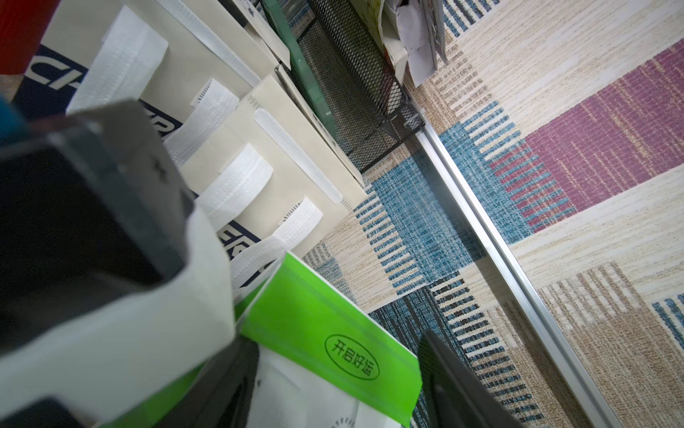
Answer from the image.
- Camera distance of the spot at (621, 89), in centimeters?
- approx. 34.0 cm
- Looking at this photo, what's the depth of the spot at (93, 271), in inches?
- approx. 1.5 in
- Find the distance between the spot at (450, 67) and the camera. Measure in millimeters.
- approx. 432 mm
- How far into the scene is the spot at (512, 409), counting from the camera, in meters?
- approx. 0.405 m
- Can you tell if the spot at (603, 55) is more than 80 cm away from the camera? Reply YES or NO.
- NO
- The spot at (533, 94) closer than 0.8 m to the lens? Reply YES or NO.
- YES
